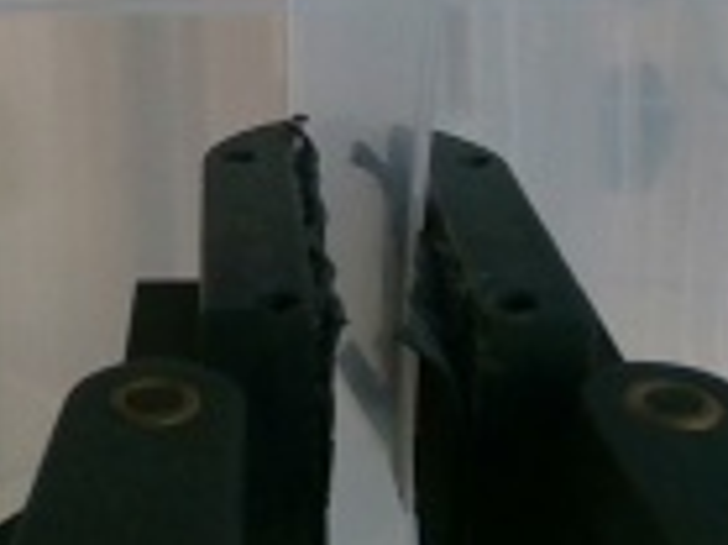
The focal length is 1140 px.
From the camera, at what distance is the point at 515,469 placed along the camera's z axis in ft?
0.264

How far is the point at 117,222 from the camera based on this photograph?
29.6 cm

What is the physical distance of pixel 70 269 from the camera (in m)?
0.292

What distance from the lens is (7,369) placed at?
28.6 cm

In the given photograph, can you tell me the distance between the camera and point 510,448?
8.0cm

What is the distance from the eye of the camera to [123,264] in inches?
11.73

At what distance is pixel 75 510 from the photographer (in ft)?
0.204
